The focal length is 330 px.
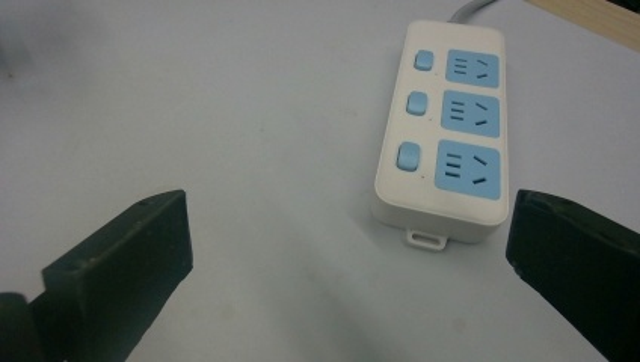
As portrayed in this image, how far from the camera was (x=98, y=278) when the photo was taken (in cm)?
5.9

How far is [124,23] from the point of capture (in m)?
0.318

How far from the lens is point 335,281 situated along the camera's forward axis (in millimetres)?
179

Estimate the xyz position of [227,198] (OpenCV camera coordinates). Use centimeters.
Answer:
(-5.9, 1.1, 21.0)

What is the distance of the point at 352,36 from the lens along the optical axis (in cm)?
29.2

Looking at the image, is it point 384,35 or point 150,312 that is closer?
point 150,312

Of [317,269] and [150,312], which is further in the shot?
[317,269]

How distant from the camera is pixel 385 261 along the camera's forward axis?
0.184m

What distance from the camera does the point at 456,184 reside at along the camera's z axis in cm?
17.5

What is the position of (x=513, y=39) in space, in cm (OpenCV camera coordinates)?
(16.7, -12.1, 27.9)

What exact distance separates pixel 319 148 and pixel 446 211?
0.096 meters

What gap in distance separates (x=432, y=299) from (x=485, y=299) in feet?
0.090

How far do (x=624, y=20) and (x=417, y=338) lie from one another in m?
0.329

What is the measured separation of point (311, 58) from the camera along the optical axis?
27.8 cm

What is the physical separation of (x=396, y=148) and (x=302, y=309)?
0.338ft

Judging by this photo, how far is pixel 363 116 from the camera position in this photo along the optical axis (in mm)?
242

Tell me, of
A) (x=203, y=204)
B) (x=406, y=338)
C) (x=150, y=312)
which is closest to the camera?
(x=150, y=312)
